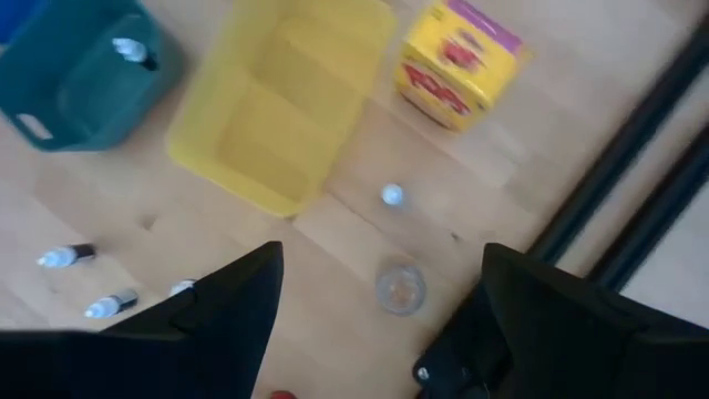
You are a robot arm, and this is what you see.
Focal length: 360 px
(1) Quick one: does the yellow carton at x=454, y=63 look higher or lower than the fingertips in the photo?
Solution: higher
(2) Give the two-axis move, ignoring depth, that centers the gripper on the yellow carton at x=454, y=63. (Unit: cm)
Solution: right: 5.0 cm / up: 5.5 cm
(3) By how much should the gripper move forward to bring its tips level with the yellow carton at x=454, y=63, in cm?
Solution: 13.4 cm
